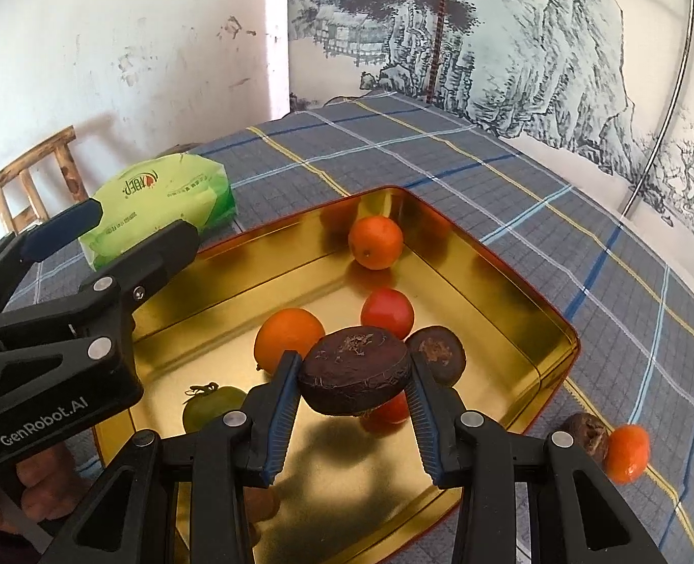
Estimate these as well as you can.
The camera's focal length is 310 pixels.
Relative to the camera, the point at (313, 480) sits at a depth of 0.137 m.
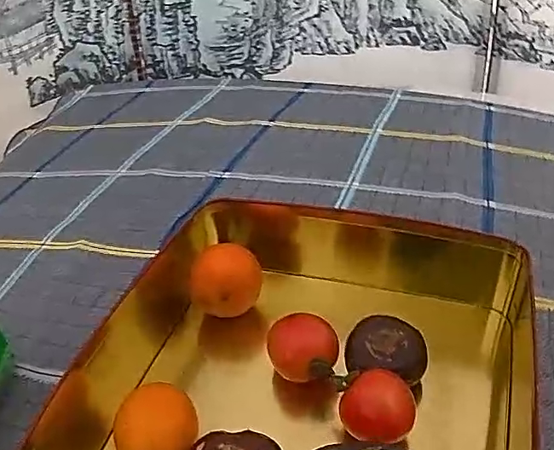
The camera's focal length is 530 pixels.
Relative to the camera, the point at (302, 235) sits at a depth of 0.289 m.
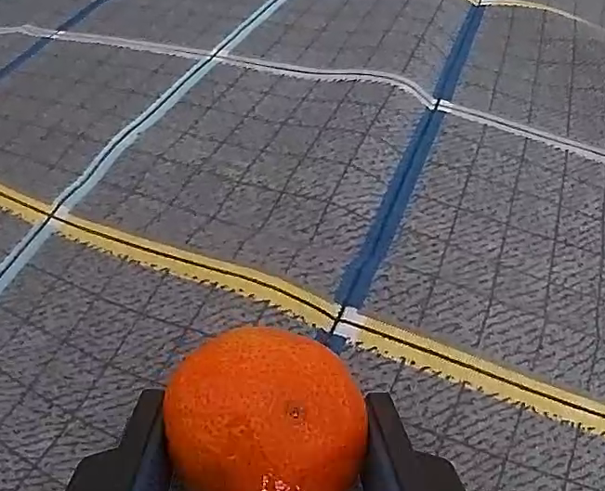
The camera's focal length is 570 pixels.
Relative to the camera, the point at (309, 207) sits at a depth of 0.179 m.
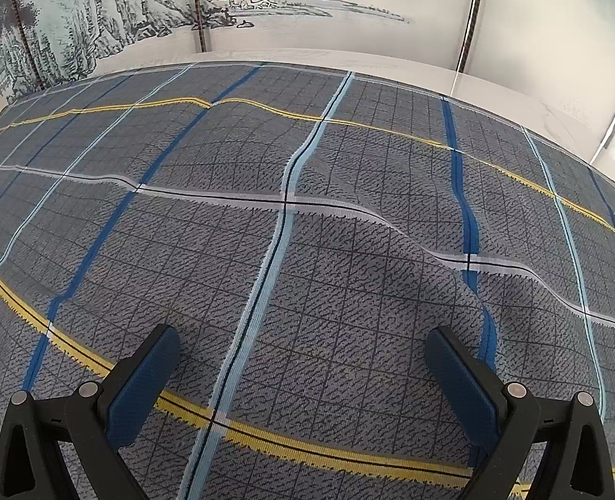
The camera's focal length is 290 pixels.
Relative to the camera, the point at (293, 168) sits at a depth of 0.164 m.
